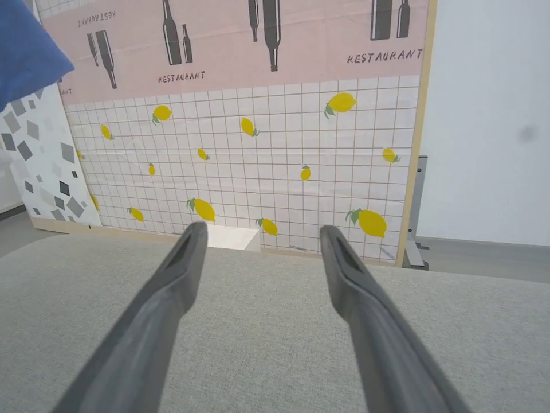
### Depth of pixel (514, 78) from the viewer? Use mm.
798 mm

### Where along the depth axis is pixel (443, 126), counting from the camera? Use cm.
89.4 cm

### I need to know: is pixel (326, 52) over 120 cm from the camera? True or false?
false

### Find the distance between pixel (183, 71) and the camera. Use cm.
86.7 cm

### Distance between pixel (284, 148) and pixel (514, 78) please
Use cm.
65.3 cm

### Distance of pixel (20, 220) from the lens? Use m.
1.590 m

